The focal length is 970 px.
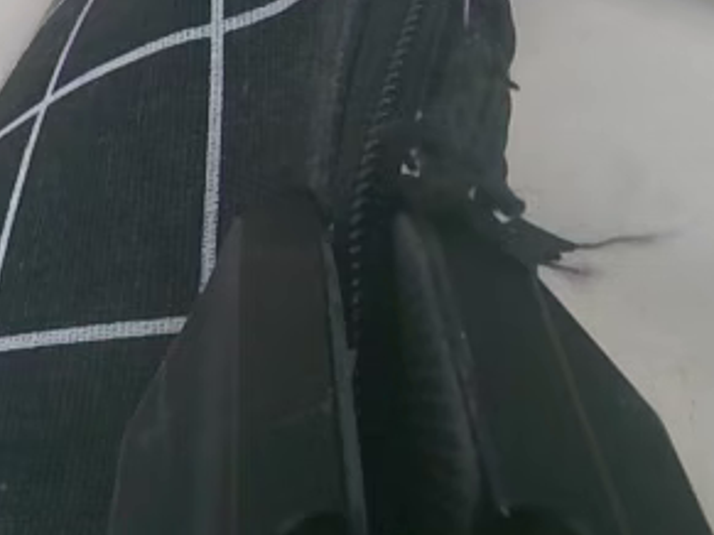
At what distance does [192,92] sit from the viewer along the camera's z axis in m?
0.129

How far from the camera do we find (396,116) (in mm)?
88

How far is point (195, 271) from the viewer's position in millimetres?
111

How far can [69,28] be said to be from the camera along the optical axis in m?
0.169

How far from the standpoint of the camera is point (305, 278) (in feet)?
0.245

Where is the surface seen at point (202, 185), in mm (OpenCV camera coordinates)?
(-19, -10, 117)

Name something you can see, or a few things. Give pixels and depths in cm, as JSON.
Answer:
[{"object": "grid pouch", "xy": [141, 214], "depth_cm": 12.3}]

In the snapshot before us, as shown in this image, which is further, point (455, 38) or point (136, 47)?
point (136, 47)

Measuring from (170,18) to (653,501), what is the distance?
0.339 ft

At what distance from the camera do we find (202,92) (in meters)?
0.127

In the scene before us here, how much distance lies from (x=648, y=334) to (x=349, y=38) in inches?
4.00

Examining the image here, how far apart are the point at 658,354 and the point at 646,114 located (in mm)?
63

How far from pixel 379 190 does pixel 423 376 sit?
0.73 inches

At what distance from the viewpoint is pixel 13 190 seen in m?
0.145

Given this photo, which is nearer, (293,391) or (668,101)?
(293,391)

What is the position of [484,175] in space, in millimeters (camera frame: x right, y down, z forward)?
(11, -8, 85)

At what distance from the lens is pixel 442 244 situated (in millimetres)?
77
